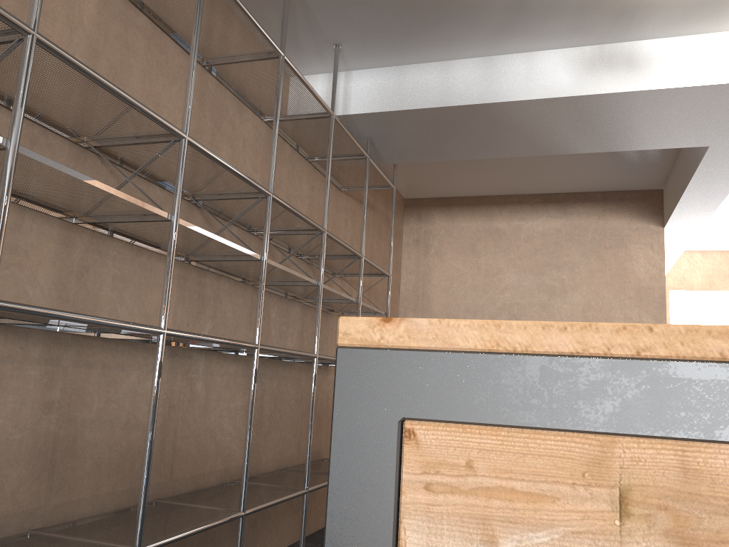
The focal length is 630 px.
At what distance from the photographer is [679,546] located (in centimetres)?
41

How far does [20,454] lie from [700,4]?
295cm

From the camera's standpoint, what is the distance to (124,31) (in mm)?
2147

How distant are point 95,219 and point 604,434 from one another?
1.77 metres

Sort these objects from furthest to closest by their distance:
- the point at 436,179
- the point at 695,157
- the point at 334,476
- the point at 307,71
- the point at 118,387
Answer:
the point at 436,179, the point at 695,157, the point at 307,71, the point at 118,387, the point at 334,476

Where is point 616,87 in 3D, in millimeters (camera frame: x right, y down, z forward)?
(1146, -836, 2867)

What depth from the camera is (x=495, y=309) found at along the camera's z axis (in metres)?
5.33

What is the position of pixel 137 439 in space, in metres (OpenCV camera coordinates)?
(-0.80, 0.59, 2.21)

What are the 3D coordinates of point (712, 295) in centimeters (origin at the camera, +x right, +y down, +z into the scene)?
(390, 27, 706)

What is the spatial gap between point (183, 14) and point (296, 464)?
7.65 ft

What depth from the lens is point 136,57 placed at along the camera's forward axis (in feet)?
7.24

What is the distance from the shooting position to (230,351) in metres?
2.79

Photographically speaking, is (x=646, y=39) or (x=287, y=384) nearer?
(x=646, y=39)

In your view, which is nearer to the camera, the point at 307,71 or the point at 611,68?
the point at 611,68

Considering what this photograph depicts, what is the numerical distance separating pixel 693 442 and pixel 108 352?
6.46ft

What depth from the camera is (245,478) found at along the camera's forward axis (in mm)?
2190

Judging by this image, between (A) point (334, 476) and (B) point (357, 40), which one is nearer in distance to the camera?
(A) point (334, 476)

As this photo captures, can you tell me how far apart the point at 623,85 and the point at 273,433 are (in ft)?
7.77

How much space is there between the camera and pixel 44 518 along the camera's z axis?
1.82 metres

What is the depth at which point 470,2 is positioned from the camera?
2.67 metres

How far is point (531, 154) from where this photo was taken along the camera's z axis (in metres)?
3.67

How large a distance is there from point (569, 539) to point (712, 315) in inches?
298

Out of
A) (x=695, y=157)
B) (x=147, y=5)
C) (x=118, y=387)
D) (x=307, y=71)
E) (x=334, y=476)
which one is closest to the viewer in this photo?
(x=334, y=476)
